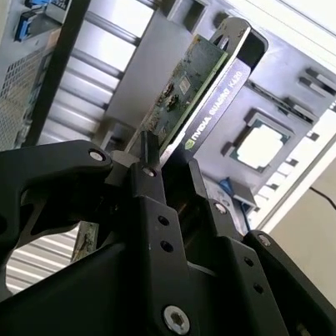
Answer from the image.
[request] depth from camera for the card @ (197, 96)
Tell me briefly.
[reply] Depth: 13.1 cm.
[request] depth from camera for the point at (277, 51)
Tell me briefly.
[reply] Depth: 34.3 cm.
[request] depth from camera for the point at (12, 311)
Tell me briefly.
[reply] Depth: 5.5 cm.
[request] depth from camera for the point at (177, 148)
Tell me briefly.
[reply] Depth: 14.0 cm.
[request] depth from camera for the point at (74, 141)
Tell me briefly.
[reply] Depth: 10.9 cm.
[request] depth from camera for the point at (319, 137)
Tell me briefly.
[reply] Depth: 40.2 cm.
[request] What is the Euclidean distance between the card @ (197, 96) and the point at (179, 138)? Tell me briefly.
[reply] approx 1.9 cm
